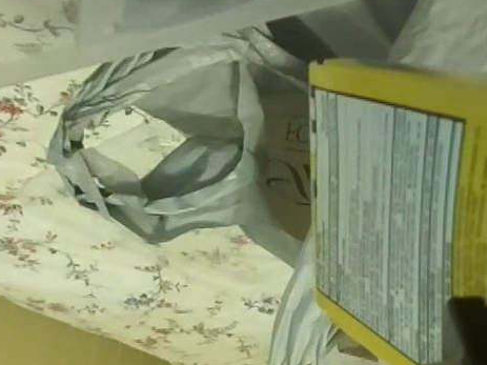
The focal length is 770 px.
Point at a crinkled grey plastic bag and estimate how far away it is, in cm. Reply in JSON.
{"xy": [205, 84], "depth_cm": 42.1}
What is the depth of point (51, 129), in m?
0.672
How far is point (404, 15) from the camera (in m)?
0.392
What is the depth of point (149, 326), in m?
1.040
